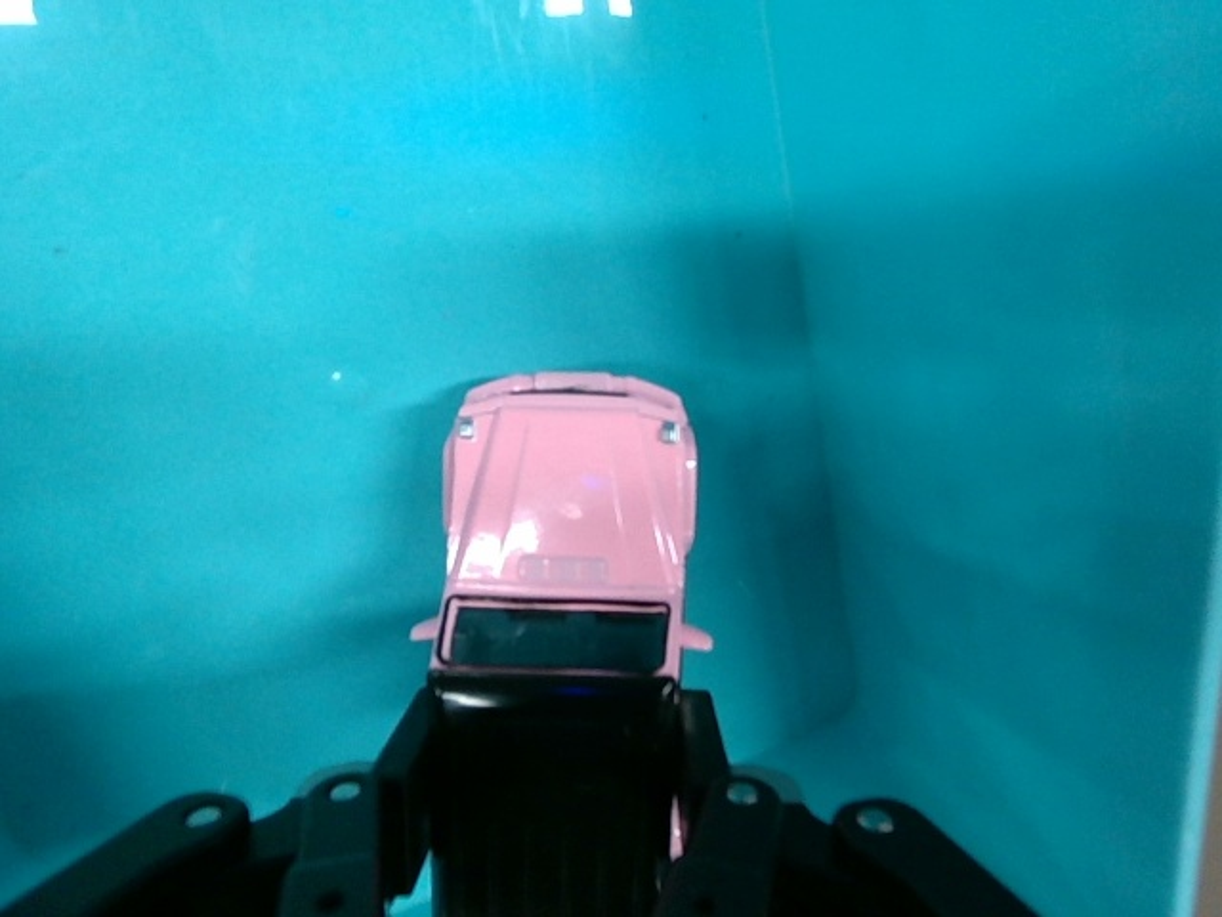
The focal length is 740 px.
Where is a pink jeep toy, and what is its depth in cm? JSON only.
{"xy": [569, 467], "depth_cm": 14.2}
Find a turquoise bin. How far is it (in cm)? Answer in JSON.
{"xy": [905, 237], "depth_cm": 15.4}
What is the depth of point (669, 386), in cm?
18.5
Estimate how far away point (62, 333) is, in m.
0.142
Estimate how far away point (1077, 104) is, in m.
0.114
